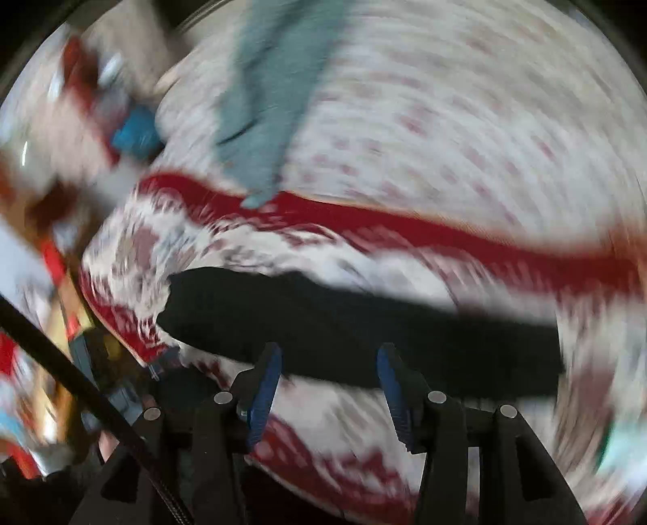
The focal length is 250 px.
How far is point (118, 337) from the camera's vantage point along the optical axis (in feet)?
1.519

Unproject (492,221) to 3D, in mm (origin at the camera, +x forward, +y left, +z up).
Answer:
(366, -300, 117)

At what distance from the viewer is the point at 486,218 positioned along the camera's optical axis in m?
0.369

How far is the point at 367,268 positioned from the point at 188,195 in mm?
568

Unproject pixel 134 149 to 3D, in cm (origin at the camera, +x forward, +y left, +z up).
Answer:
(71.3, 83.0, 59.5)

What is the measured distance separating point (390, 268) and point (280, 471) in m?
0.328

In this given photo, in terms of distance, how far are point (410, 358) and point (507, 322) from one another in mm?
141

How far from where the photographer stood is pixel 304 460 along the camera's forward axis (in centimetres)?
25.2

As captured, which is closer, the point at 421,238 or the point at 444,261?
the point at 444,261

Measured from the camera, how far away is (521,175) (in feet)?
0.955

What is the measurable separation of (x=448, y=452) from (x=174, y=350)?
0.253 meters

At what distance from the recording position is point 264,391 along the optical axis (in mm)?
90

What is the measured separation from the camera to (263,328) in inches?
12.99

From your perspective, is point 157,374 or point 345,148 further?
point 345,148

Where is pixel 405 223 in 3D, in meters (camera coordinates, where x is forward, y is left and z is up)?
(0.425, -0.143, 0.115)

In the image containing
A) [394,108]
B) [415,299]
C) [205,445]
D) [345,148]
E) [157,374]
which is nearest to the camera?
[205,445]

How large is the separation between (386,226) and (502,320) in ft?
0.840

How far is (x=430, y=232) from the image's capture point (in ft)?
1.304

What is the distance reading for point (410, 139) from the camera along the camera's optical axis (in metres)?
0.371

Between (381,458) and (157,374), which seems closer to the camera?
(157,374)

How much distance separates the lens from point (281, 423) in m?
0.285

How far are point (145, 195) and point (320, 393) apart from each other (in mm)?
807

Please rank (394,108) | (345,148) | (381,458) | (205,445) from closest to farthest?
(205,445), (381,458), (394,108), (345,148)
